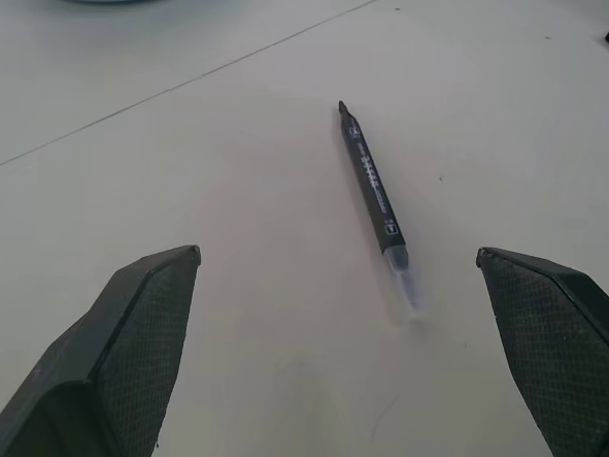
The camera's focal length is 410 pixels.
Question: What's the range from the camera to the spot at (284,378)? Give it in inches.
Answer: Roughly 5 in from the viewpoint.

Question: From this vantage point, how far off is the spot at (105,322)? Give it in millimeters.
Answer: Close to 63 mm.

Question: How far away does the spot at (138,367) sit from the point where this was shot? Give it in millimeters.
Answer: Roughly 66 mm from the viewpoint.

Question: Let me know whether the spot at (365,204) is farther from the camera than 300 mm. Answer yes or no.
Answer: no

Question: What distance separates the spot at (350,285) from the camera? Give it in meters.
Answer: About 0.16 m.

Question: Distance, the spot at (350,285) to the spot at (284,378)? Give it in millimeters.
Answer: About 48 mm.

